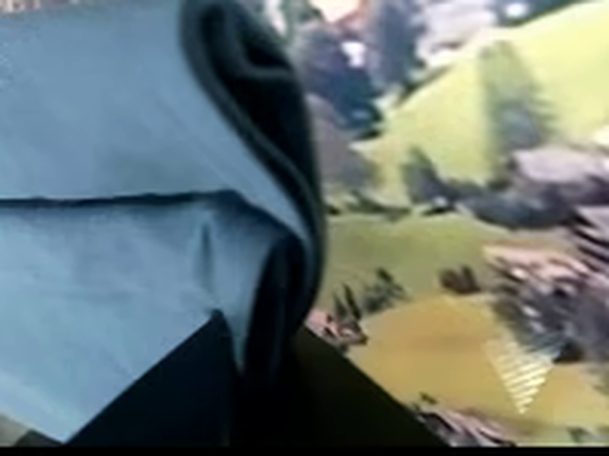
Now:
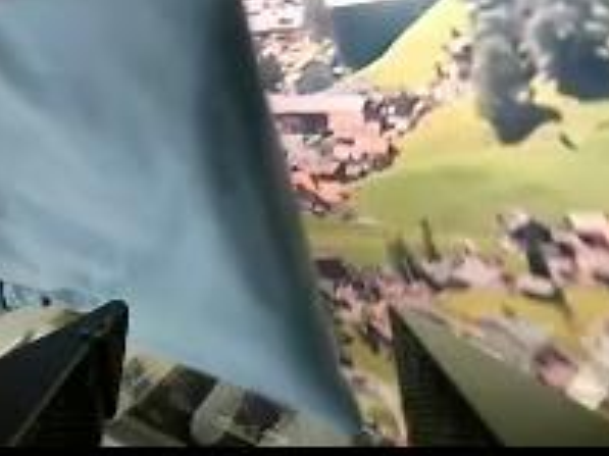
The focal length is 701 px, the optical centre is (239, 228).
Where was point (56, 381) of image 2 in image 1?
on the gripper
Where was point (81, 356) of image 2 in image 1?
on the gripper
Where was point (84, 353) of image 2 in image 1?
on the gripper
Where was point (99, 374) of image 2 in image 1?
on the gripper
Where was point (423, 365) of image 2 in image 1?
on the gripper
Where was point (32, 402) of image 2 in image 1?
on the gripper
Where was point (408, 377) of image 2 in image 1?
on the gripper
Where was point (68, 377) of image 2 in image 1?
on the gripper
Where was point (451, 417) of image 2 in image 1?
on the gripper
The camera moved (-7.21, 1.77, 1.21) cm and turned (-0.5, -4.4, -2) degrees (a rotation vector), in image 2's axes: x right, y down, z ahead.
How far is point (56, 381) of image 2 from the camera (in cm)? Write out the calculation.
In image 1: it moves with the camera, so can't triangulate
Depth ≈ 15.4 cm
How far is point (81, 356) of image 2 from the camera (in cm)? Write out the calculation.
In image 1: it moves with the camera, so can't triangulate
Depth ≈ 16.7 cm
